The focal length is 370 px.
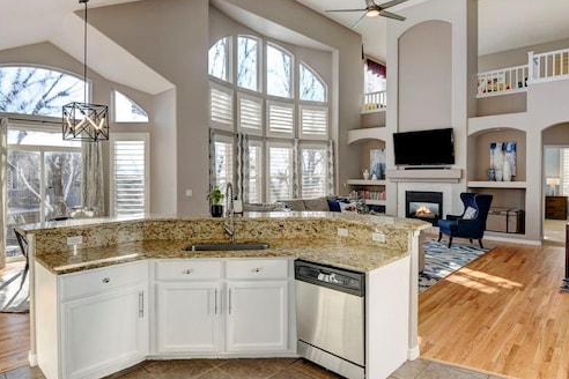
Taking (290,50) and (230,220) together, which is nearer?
(230,220)

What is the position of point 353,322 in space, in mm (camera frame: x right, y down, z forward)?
(469, 905, 2547)

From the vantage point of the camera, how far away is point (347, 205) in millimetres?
8206

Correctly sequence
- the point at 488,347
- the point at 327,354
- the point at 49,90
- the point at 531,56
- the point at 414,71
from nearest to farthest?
the point at 327,354
the point at 488,347
the point at 49,90
the point at 531,56
the point at 414,71

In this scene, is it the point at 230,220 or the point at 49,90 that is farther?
the point at 49,90

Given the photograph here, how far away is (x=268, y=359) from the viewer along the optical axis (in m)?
2.95

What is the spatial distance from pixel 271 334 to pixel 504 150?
313 inches

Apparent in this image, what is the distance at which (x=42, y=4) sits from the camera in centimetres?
436

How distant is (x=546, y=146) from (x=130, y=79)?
31.7 feet

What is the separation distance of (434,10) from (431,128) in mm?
2715

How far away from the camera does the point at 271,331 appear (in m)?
2.88

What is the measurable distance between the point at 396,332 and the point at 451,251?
4.75m

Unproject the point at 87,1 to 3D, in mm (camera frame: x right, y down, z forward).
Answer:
(-2583, -2467, 4816)

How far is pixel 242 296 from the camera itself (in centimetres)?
284

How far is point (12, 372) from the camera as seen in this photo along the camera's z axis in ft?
9.24

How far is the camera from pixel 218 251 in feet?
9.97

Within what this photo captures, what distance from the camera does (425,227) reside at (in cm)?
298

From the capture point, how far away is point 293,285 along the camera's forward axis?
2873 millimetres

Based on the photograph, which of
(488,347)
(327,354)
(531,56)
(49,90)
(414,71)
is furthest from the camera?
(414,71)

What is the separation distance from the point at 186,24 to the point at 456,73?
5.81 meters

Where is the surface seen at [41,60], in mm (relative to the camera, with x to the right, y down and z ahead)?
(-3997, -2123, 6060)

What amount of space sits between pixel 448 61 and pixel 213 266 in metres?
7.79

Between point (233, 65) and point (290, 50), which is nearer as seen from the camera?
point (233, 65)
